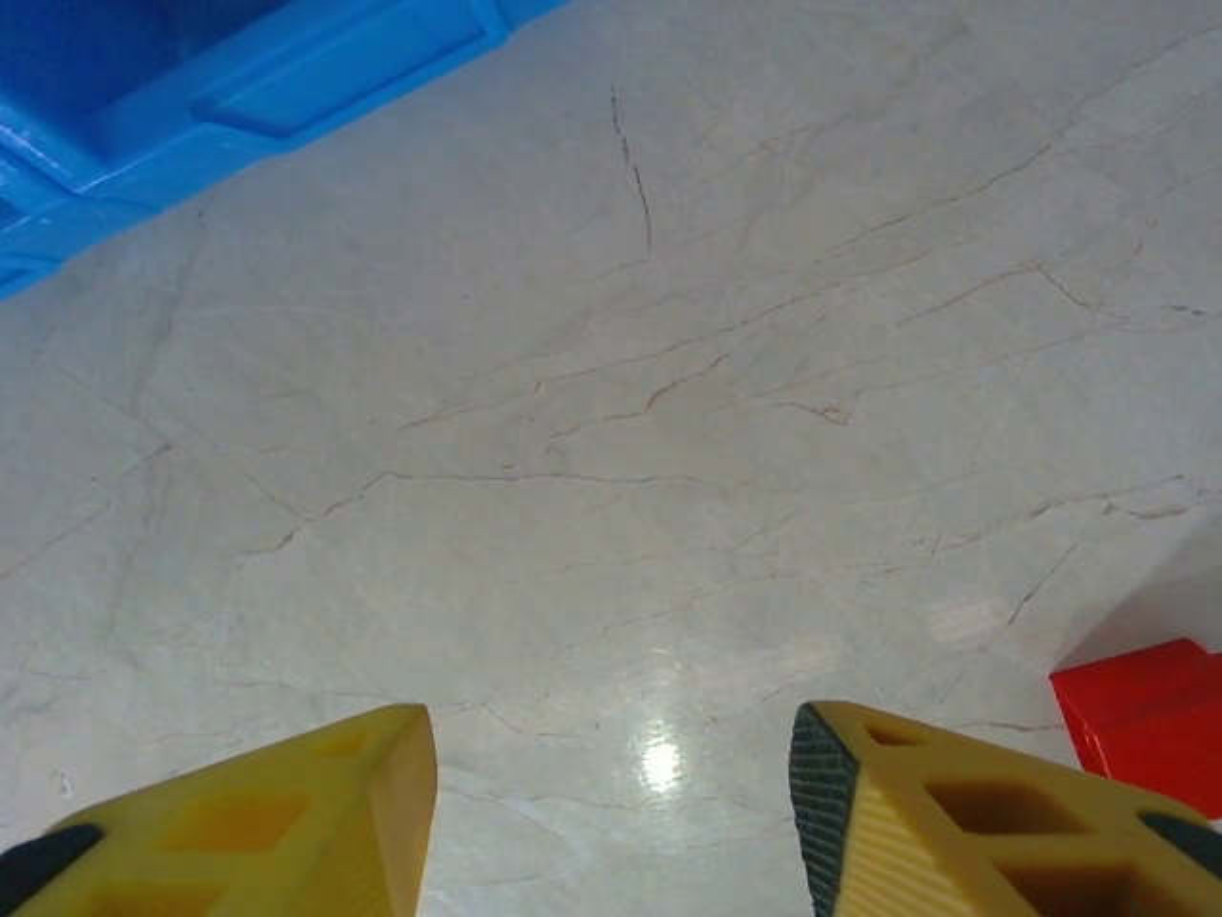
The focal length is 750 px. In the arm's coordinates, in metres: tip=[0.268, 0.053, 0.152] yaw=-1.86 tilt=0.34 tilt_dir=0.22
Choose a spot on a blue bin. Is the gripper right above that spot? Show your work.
Blue bin: pixel (138, 104)
Going straight down, the gripper lands at: (691, 502)
Error right in the image ≈ -0.129 m
Error up in the image ≈ 0.107 m
Image right, in the arm's axes = (cos(yaw), sin(yaw)) = (cos(-1.86), sin(-1.86)) = (-0.285, -0.958)
Image up, in the arm's axes = (-sin(yaw), cos(yaw)) = (0.958, -0.285)
Move = error right × image right + error up × image up = -0.129 × (-0.285, -0.958) + 0.107 × (0.958, -0.285) = (0.139, 0.093) m
Goal = tip + move = (0.268, 0.053) + (0.139, 0.093) = (0.407, 0.146) m
Distance to move = √(0.139² + 0.093²) = 0.167 m
Lined up (within 0.02 m)? 0.167 ≥ 0.02, so no
